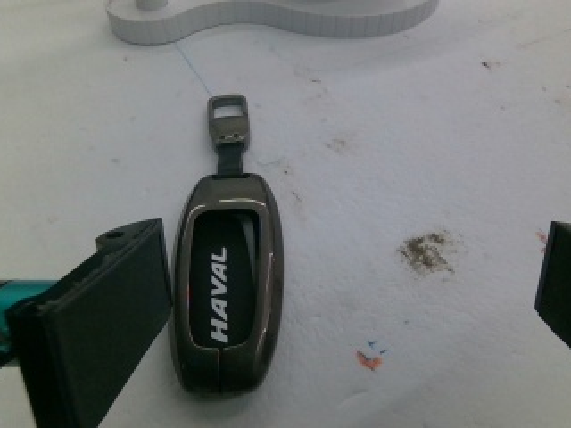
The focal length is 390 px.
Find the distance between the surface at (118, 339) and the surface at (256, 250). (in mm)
Straight line: 78 mm.

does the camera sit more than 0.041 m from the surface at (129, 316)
Yes.

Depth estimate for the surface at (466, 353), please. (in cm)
Its depth is about 13.8 cm.

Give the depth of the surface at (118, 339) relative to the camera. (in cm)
I'd say 7.4 cm.

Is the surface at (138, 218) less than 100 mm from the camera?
No.

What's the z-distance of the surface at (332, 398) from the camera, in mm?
131 mm or so.

